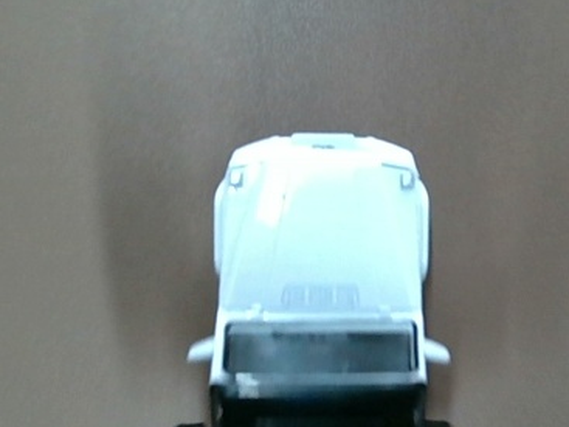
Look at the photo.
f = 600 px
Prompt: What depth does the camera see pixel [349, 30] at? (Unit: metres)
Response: approx. 0.163 metres

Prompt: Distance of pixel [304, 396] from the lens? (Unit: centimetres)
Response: approx. 12.4 centimetres

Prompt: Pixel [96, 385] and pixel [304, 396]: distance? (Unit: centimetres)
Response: approx. 7.6 centimetres

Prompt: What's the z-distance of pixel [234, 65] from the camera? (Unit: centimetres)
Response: approx. 16.6 centimetres

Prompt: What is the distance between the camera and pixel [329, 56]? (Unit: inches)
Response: approx. 6.4 inches

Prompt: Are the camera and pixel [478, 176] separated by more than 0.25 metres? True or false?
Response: false

